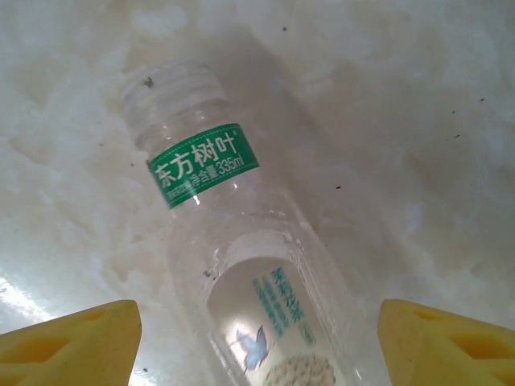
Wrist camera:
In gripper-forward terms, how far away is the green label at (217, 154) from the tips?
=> 3.7 cm
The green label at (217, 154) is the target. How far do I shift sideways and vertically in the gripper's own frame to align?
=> 1.4 cm left; 3.7 cm up
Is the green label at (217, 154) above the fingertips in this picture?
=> yes
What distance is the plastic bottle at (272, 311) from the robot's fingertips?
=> 0.8 cm
